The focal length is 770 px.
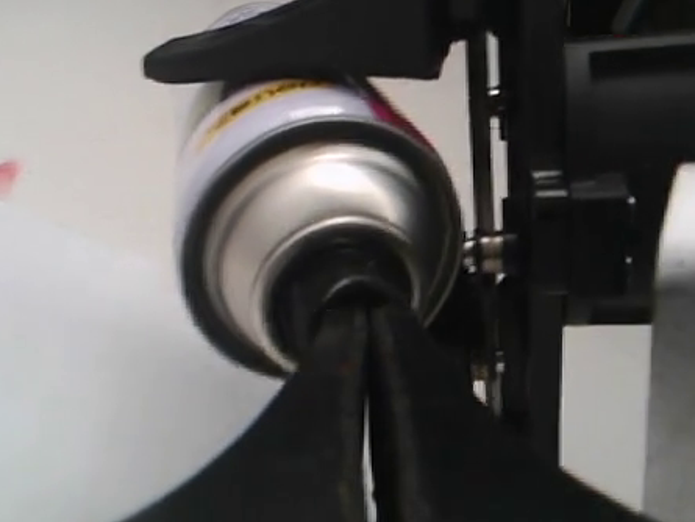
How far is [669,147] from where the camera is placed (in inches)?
5.68

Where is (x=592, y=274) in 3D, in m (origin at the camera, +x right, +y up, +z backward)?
(0.048, -0.002, -0.150)

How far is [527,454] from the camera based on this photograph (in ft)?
0.254

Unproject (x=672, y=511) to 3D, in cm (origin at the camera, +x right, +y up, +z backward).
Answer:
(4.8, -3.7, -11.8)

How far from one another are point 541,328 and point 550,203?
0.030m

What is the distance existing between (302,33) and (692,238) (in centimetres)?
9.1

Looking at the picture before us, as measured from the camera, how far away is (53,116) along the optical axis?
39.0cm

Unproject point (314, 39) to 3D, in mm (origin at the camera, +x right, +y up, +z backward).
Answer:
(-7, 46, -158)

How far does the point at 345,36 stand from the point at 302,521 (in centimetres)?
11.6

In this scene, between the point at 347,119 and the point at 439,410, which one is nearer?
the point at 439,410

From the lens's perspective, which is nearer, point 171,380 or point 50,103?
point 171,380

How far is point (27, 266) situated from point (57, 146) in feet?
0.265

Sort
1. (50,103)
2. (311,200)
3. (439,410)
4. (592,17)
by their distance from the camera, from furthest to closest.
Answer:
(592,17) → (50,103) → (311,200) → (439,410)

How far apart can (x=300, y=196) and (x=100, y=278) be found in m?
0.212

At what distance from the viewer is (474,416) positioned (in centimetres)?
8.5

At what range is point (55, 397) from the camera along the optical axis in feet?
0.933

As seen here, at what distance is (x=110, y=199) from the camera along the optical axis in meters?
0.363

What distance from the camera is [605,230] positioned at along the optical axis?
0.145 meters

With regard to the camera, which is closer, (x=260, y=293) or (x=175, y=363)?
(x=260, y=293)

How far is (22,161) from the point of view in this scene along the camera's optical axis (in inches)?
14.22

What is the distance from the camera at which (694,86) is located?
14.5cm

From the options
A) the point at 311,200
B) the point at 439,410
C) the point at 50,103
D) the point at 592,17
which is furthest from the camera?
the point at 592,17

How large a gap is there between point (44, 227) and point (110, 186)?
41 mm
